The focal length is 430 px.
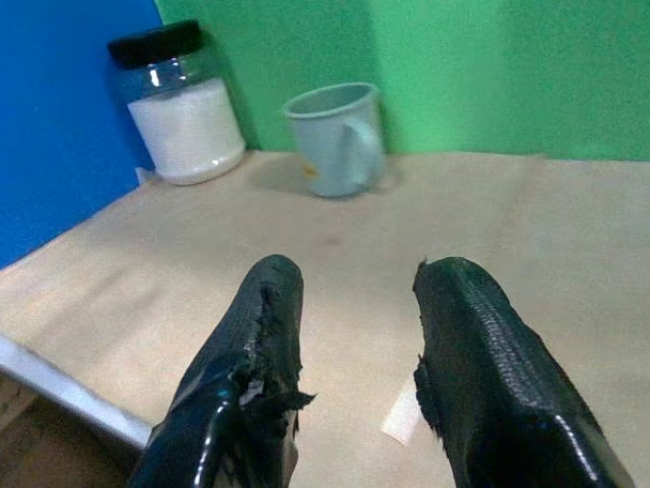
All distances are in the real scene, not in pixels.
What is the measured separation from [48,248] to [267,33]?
0.325 meters

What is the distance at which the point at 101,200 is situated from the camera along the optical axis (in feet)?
1.654

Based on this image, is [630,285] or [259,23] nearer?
[630,285]

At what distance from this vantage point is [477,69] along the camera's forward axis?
354 millimetres

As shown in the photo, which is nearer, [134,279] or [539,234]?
[539,234]

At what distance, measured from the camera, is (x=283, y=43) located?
17.66 inches

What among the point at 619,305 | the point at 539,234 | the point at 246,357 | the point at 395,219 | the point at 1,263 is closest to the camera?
the point at 246,357

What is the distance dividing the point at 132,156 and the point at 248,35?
0.654 feet

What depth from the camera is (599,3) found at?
0.285 metres

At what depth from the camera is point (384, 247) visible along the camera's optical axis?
31.0cm

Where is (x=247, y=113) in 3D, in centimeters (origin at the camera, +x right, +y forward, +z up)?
(-9.7, 53.8, 16.2)

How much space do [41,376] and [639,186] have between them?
42.6cm

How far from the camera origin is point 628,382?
0.600ft

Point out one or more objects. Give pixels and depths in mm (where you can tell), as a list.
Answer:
- tan counter (585, 254): 257 mm
- glass jar (183, 119)

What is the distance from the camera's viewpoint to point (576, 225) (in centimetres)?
28.3

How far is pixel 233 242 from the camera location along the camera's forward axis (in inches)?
14.71

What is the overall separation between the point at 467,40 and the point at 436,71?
0.037 metres

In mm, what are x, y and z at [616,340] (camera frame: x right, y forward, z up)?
(137, 202, -45)
